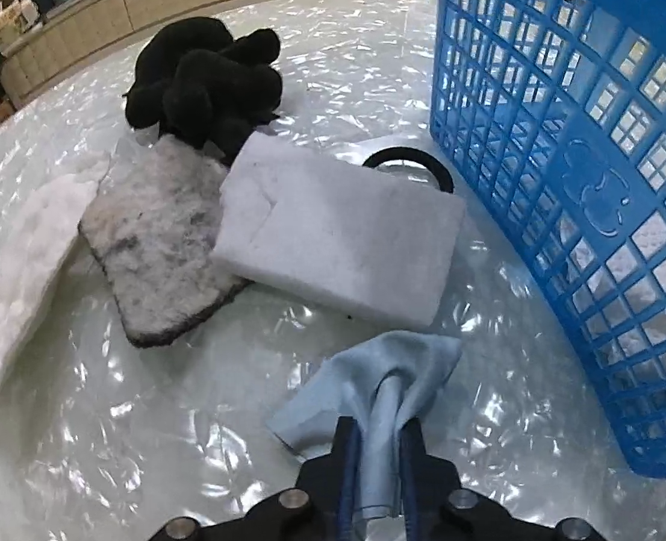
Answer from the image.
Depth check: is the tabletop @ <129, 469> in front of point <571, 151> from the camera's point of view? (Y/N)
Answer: N
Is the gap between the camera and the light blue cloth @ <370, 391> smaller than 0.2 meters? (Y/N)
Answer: Y
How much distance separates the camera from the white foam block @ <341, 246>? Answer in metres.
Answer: 0.130
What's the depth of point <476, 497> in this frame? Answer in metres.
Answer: 0.066
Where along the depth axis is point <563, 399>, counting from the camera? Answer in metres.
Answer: 0.123
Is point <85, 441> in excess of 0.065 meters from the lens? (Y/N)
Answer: Y
